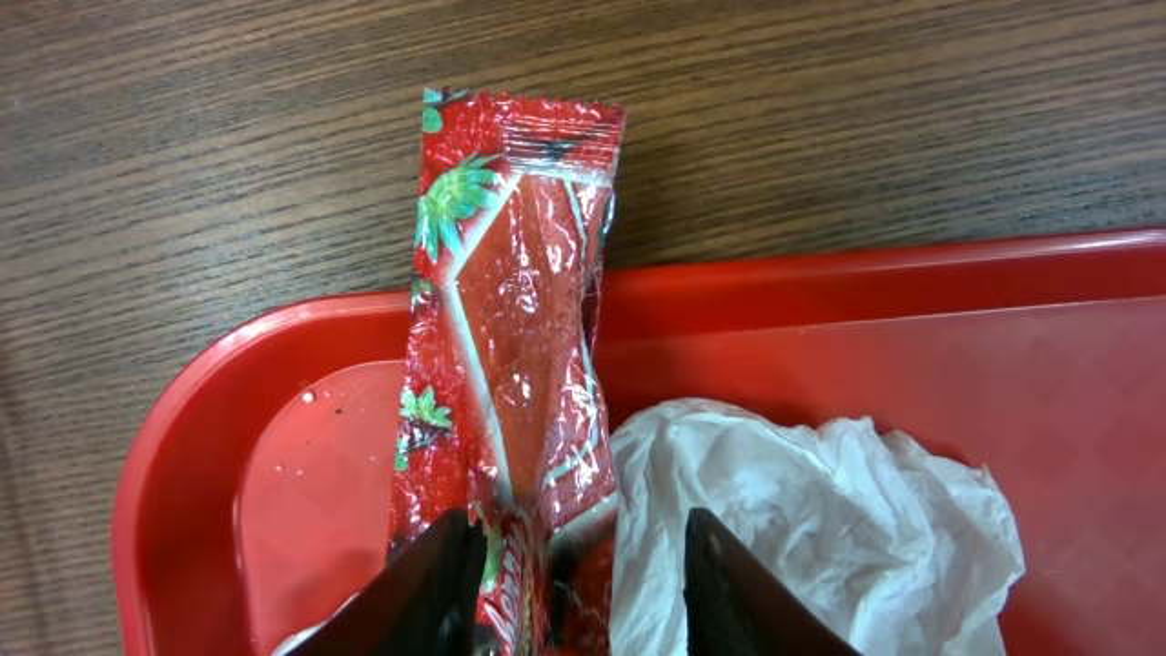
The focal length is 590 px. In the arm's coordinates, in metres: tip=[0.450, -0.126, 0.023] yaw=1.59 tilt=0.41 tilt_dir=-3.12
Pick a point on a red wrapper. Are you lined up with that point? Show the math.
Red wrapper: pixel (503, 454)
Spot straight below the gripper: (577, 538)
Gap right in the image ≈ -0.011 m
Gap up in the image ≈ 0.016 m
Image right, in the arm's axes = (cos(yaw), sin(yaw)) = (cos(1.59), sin(1.59)) = (-0.019, 1.000)
Image up, in the arm's axes = (-sin(yaw), cos(yaw)) = (-1.000, -0.019)
Move = gap right × image right + gap up × image up = -0.011 × (-0.019, 1.000) + 0.016 × (-1.000, -0.019) = (-0.016, -0.011) m
Target = tip + move = (0.450, -0.126) + (-0.016, -0.011) = (0.434, -0.137) m
Length of the move = √((-0.016)² + (-0.011)²) = 0.019 m
Lined up (within 0.02 m)? 0.019 < 0.02, so yes
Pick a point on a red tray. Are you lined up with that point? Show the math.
Red tray: pixel (981, 343)
Spot straight below the gripper: (577, 538)
Gap right in the image ≈ 0.085 m
Gap up in the image ≈ 0.030 m
Image right, in the arm's axes = (cos(yaw), sin(yaw)) = (cos(1.59), sin(1.59)) = (-0.019, 1.000)
Image up, in the arm's axes = (-sin(yaw), cos(yaw)) = (-1.000, -0.019)
Move = gap right × image right + gap up × image up = 0.085 × (-0.019, 1.000) + 0.030 × (-1.000, -0.019) = (-0.032, 0.084) m
Target = tip + move = (0.450, -0.126) + (-0.032, 0.084) = (0.418, -0.042) m
Length of the move = √((-0.032)² + 0.084²) = 0.090 m
Lined up (within 0.02 m)? 0.090 ≥ 0.02, so no
